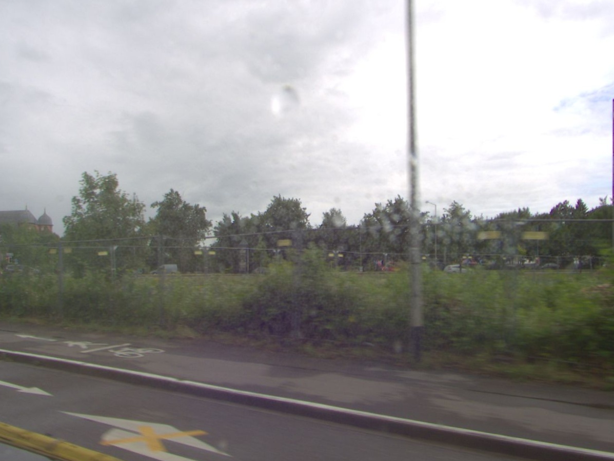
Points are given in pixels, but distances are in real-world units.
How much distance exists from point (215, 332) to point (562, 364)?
5.87 meters

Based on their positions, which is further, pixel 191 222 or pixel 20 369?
pixel 191 222

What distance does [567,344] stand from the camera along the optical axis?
6.63 meters

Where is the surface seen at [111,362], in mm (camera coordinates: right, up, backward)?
(-2953, -1904, -7429)

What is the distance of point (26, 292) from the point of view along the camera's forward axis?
13340 mm

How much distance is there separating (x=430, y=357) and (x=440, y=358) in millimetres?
291

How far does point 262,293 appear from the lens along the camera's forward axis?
30.4 feet

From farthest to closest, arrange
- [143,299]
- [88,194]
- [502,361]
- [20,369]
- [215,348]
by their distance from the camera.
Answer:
[88,194] > [143,299] > [215,348] > [20,369] > [502,361]

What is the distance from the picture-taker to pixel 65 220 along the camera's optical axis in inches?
861

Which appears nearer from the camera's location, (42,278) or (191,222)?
(42,278)

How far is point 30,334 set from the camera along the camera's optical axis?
10.3 metres

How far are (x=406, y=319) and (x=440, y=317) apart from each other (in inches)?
20.9

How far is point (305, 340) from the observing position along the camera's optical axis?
854 centimetres

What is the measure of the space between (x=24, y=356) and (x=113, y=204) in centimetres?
1450

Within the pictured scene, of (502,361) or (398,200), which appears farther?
(398,200)

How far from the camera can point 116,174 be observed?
23.4m

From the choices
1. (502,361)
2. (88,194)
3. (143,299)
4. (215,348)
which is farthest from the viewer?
(88,194)

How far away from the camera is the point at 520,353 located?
6780 millimetres

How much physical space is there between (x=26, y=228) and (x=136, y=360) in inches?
355

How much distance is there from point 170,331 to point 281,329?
2.66m

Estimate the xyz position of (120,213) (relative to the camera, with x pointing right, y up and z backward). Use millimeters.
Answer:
(-8217, 716, -22096)

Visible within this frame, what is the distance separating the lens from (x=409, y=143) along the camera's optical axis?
7.22 meters

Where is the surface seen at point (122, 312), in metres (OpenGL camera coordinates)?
(-4.21, -1.80, -11.31)
